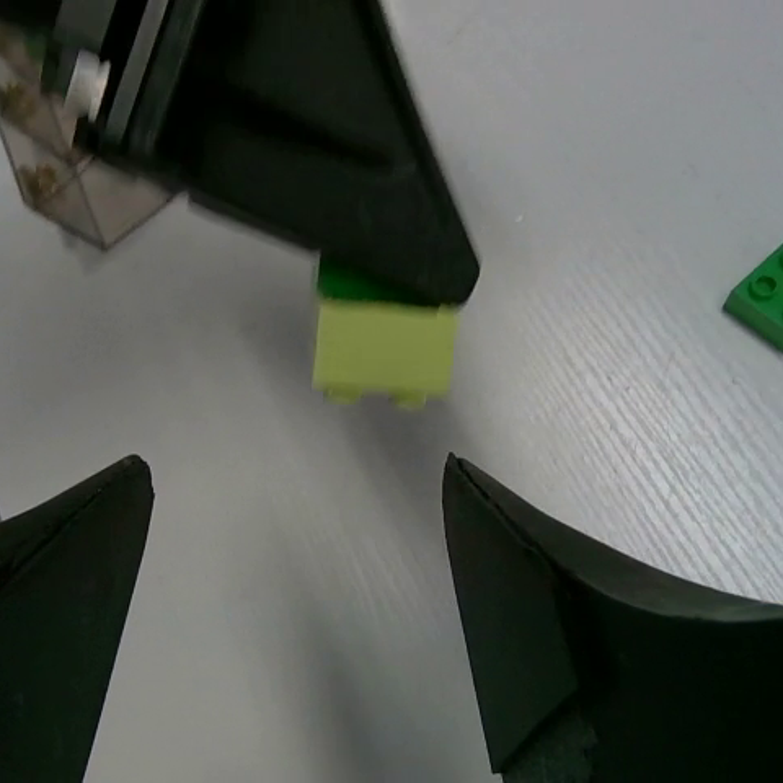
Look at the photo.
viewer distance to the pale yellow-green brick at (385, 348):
0.15 meters
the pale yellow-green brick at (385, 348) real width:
0.02 meters
